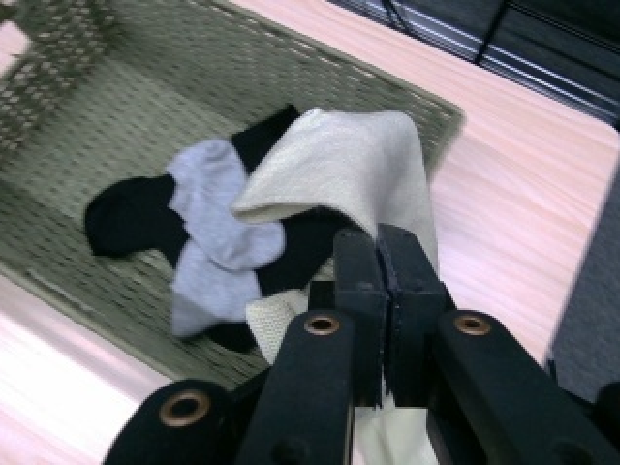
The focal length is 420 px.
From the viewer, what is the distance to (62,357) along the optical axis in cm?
38.1

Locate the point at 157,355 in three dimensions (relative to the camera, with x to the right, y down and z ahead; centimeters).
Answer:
(-9.8, 8.0, 27.9)

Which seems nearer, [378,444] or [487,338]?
[487,338]

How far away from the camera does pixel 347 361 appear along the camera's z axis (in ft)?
0.209

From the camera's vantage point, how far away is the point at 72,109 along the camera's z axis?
44.8cm

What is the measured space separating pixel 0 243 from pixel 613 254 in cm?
123.2

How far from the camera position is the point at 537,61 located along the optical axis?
117.8cm

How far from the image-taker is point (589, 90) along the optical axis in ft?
3.751

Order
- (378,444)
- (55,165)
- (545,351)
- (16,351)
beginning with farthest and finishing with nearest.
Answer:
1. (55,165)
2. (16,351)
3. (545,351)
4. (378,444)

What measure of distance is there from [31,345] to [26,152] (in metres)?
0.192

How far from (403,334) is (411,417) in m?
0.274

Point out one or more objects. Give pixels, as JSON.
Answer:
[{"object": "limp beige sock", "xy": [351, 163]}]

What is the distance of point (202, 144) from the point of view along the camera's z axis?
16.14 inches

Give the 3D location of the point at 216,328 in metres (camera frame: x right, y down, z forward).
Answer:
(-0.079, 0.081, 0.361)

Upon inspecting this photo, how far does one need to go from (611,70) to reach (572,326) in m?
0.755

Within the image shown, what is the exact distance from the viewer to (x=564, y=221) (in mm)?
393

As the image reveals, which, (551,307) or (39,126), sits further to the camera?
(39,126)

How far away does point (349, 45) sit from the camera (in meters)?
0.461
